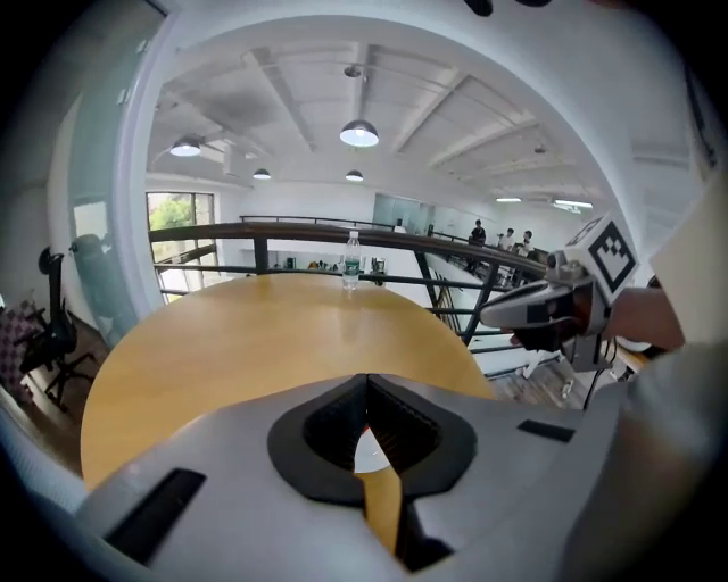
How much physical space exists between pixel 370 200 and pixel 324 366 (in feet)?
20.88

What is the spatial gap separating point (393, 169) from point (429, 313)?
6.36 meters

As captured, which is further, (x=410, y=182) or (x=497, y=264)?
(x=410, y=182)

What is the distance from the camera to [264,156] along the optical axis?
4580 mm

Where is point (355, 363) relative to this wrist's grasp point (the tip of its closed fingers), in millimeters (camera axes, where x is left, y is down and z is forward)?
(24, 106, 237)

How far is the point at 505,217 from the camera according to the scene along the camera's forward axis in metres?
5.66

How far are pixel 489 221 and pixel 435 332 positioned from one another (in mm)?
8185

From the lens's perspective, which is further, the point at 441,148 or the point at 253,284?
the point at 441,148

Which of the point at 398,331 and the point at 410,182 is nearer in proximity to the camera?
the point at 398,331

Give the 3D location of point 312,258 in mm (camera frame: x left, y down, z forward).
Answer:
(1950, -1161, 6371)

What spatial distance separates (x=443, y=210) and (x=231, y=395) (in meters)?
7.32

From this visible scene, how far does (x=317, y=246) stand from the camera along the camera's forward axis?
19.953ft

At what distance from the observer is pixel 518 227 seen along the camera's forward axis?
16.939 ft

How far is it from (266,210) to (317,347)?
698.0 cm

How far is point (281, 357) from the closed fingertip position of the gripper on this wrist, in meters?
0.30

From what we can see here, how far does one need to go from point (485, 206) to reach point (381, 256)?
16.202ft

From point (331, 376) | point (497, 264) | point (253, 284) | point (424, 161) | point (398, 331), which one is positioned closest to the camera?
point (331, 376)

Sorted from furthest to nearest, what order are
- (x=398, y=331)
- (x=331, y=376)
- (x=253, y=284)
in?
(x=253, y=284) → (x=398, y=331) → (x=331, y=376)

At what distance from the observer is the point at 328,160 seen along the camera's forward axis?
499.2cm

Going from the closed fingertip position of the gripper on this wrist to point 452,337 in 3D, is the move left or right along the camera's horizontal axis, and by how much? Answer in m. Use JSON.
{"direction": "right", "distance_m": 0.257}

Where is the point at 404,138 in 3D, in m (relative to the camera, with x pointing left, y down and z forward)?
(-1.174, -4.286, 3.852)

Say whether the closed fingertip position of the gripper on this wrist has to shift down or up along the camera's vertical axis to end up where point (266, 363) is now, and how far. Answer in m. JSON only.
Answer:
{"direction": "down", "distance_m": 0.101}

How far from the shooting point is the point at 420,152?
15.595 feet

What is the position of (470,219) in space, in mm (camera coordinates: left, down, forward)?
(-4390, -2821, 6054)

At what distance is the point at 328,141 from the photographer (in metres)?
4.43

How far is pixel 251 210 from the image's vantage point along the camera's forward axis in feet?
17.86

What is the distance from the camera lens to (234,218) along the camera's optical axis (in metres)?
5.01
